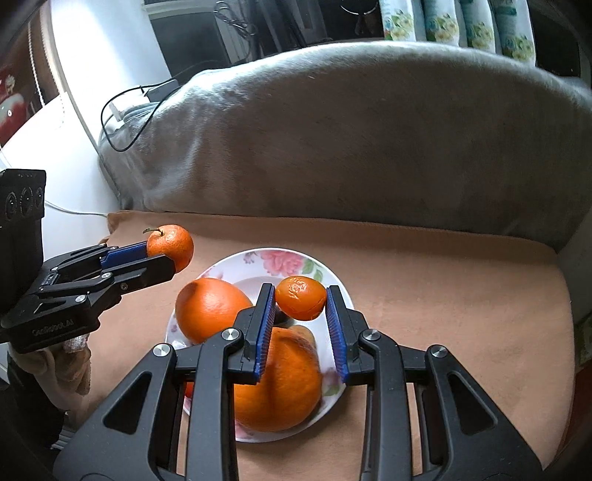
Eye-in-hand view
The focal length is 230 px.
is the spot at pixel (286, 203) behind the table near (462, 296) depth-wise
yes
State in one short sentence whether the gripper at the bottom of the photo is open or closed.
The gripper is open, with a gap between its two fingers.
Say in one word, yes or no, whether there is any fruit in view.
Yes
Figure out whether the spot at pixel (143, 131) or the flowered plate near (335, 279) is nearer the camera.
flowered plate near (335, 279)
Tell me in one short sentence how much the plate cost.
I can't tell the plate's price from the photo.
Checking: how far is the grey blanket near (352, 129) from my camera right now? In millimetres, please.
165
